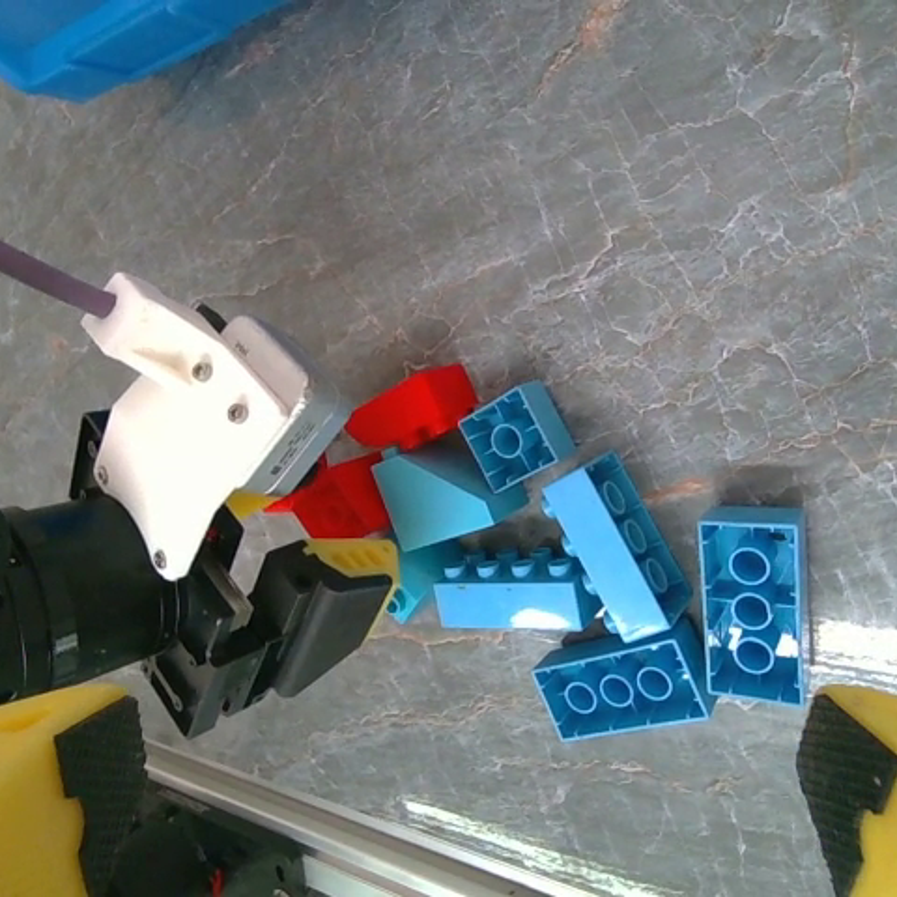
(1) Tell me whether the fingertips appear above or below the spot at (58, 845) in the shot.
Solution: above
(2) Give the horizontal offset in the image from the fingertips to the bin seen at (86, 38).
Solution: 16.2 cm left
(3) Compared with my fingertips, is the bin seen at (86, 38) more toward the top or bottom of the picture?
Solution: top
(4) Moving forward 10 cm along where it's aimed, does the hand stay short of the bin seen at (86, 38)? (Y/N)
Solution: Y
